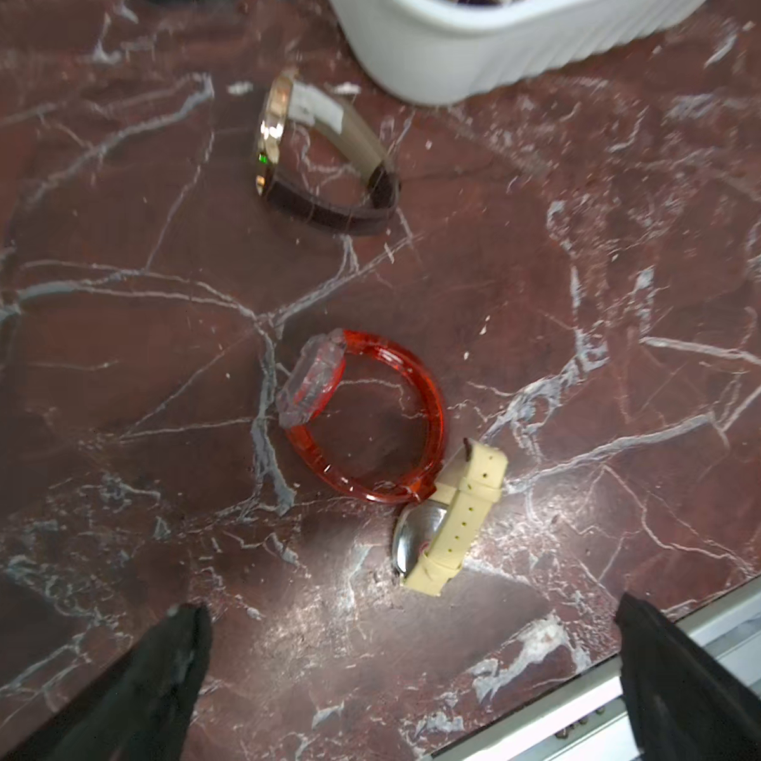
the red watch at (364,416) sideways distance from gripper (centimetres)	2.2 to the left
the cream watch at (453,520) horizontal offset from tool tip (centimetres)	1.6 to the right
measured depth of the red watch at (364,416) (centimetres)	20.2
